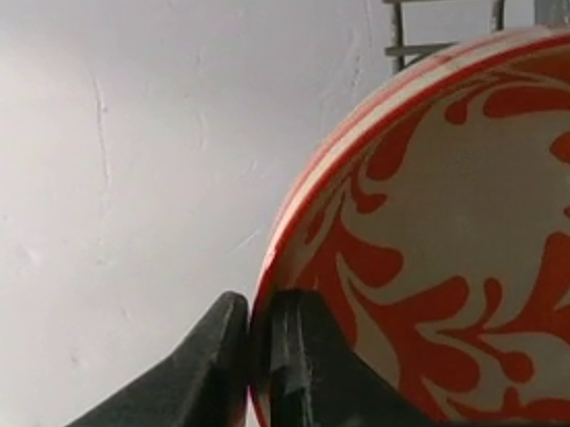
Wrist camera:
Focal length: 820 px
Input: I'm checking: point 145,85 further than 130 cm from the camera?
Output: no
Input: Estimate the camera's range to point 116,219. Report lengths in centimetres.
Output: ~66.4 cm
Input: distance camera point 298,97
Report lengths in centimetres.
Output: ~60.2 cm
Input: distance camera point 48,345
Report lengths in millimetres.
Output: ~730 mm
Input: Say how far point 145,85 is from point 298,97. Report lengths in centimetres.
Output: ~11.5 cm
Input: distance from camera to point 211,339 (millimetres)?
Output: ~114 mm
